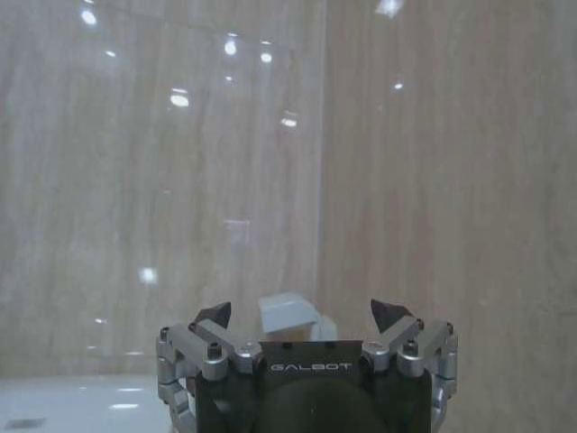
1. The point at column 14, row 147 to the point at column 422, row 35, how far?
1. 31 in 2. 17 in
1.
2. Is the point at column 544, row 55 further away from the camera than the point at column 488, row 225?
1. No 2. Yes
1.
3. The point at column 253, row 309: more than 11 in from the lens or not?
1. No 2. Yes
2.
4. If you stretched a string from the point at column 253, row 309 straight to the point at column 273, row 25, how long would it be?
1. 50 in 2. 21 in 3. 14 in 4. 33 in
2.
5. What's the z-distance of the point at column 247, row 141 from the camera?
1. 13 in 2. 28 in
2.
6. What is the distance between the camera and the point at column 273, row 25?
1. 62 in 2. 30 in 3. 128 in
2.
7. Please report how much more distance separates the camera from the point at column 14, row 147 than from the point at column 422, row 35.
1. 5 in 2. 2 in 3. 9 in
3.
